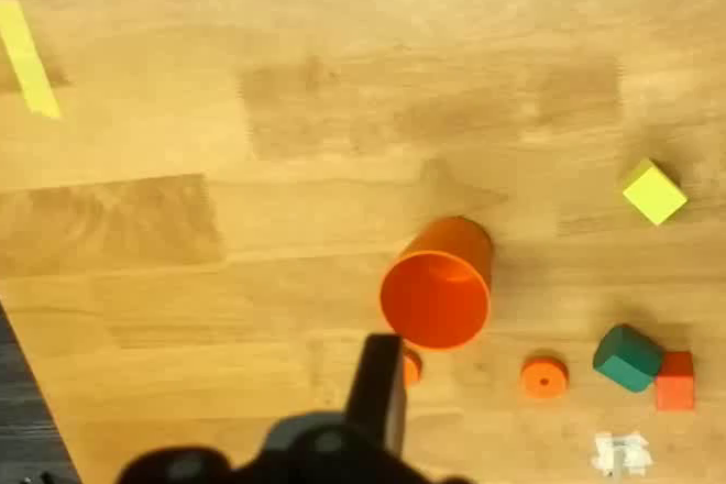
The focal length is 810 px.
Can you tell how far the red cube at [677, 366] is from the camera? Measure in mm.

603 mm

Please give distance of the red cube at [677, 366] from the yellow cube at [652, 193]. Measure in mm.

144 mm

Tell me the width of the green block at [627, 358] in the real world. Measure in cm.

4.8 cm

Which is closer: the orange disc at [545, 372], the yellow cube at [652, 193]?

the yellow cube

